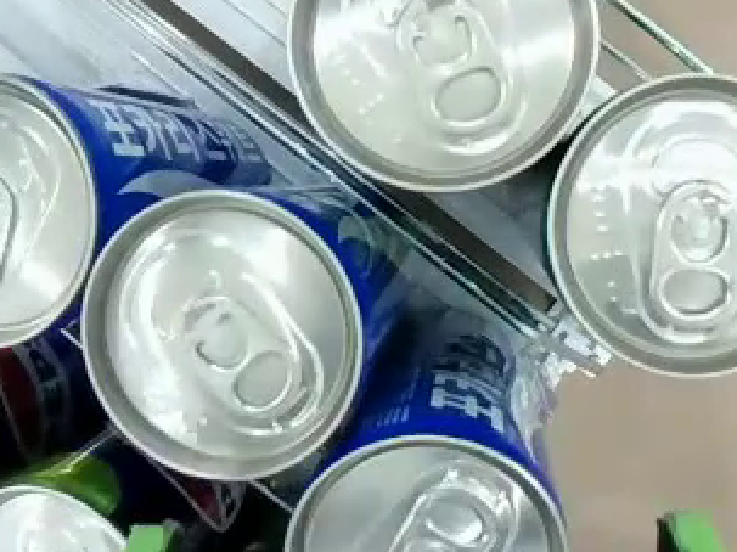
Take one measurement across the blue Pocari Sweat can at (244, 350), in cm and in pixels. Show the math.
True size ~ 5.1 cm
Edge pixels: (244, 193), (244, 477)
Size in pixels = 477 - 193 = 284 px
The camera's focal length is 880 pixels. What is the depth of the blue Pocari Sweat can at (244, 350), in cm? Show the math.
Depth = focal length * true size / size in pixels = 880 * 5.1 / 284 = 15.8 cm
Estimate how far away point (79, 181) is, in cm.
15.4
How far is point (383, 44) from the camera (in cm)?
14.5
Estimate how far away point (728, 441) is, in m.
0.292
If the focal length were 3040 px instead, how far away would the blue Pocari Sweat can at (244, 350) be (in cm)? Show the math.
Depth = focal length * true size / size in pixels = 3040 * 5.1 / 284 = 54.6 cm
